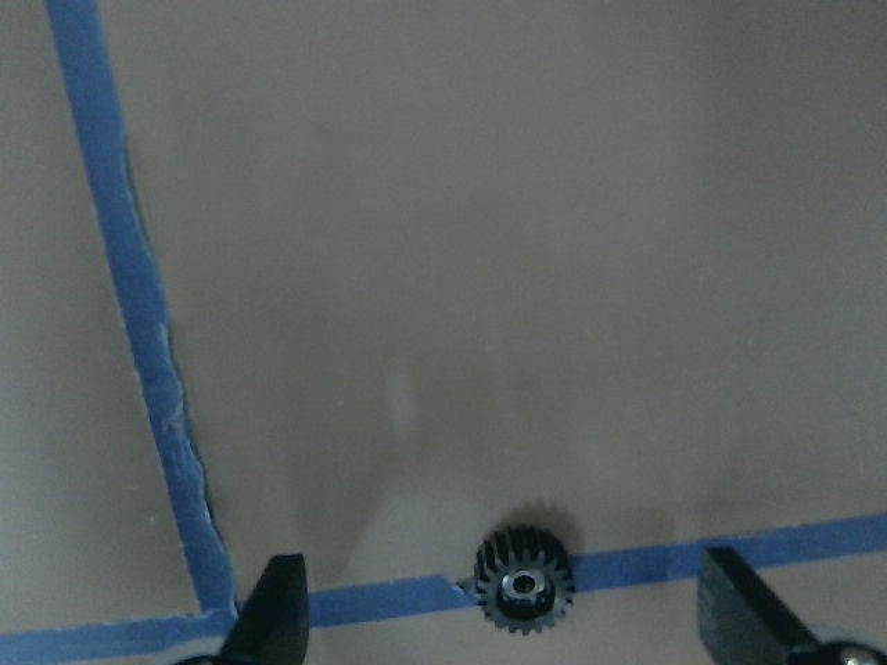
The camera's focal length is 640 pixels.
### Sideways move to line up with the small black toothed bearing gear, please. I need it in inches.
0.2 in to the right.

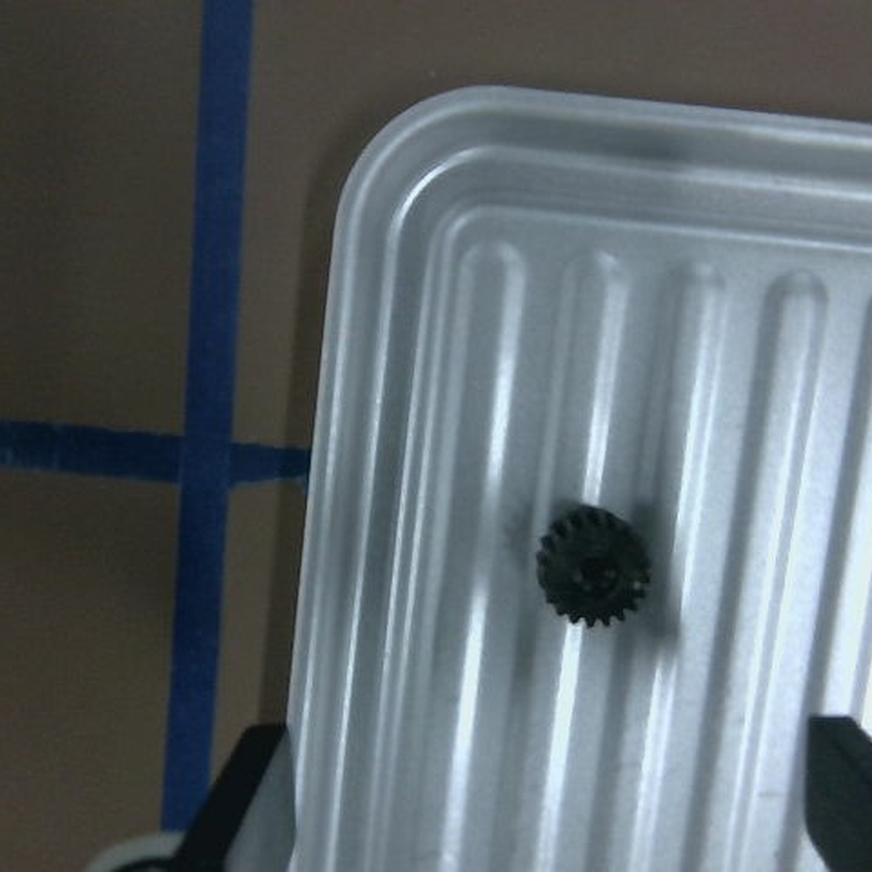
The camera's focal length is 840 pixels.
### Sideways move to line up with the small black toothed bearing gear, please. I need it in inches.
0.4 in to the right.

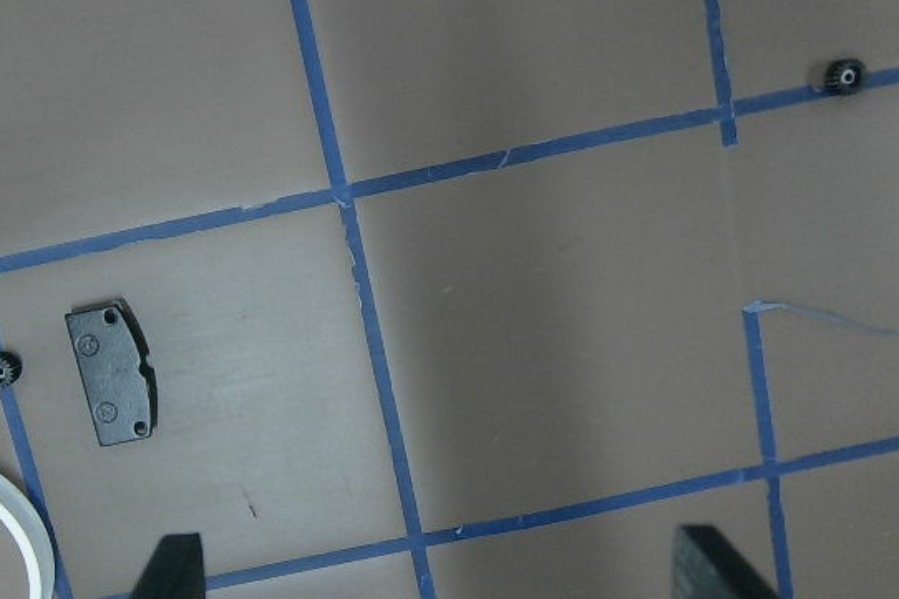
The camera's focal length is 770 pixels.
### Sideways move to line up with the small black toothed bearing gear near <0, 367>, please.
a. 9.8 in to the right
b. 9.8 in to the left
b.

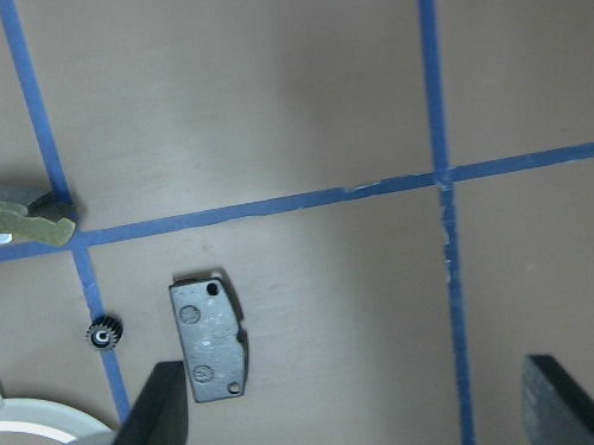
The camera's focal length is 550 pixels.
### Sideways move to line up with the small black toothed bearing gear, please.
a. 5.8 in to the left
b. 5.8 in to the right
a.

